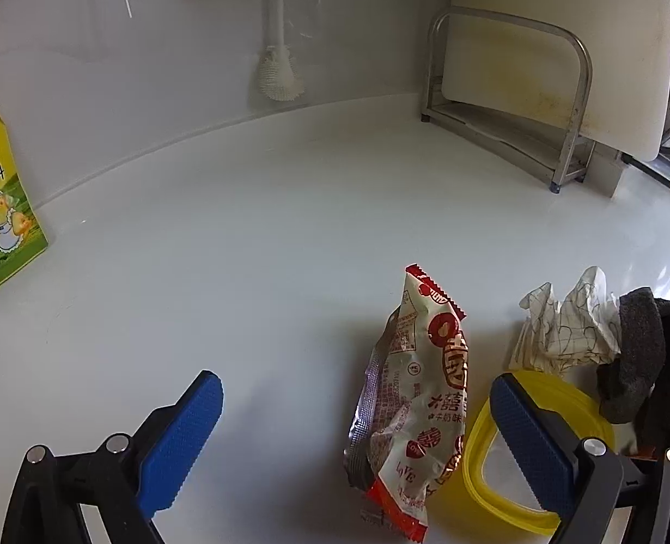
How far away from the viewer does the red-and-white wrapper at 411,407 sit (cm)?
Approximately 12.3 cm.
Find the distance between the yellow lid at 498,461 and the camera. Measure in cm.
Approximately 11.8 cm.
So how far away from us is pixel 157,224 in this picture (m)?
Approximately 0.262 m.
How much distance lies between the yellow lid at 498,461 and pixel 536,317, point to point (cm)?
Approximately 7.1 cm.
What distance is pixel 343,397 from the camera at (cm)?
Approximately 14.9 cm.
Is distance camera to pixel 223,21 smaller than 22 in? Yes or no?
Yes.
